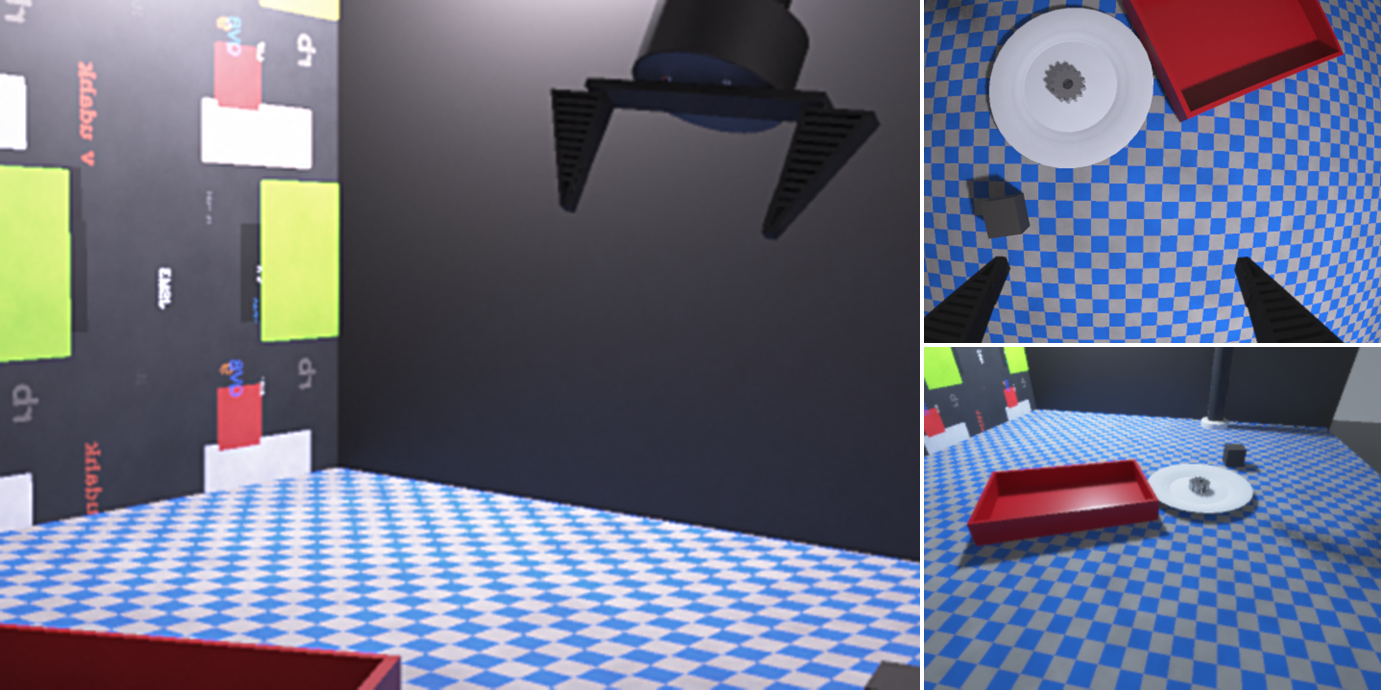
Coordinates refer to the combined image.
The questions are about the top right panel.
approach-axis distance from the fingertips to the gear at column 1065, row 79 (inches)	10.3
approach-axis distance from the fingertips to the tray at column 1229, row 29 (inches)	13.3
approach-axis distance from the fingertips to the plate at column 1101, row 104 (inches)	10.7
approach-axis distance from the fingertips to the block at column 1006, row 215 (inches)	6.6
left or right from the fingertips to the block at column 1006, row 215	left
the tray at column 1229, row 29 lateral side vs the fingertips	right
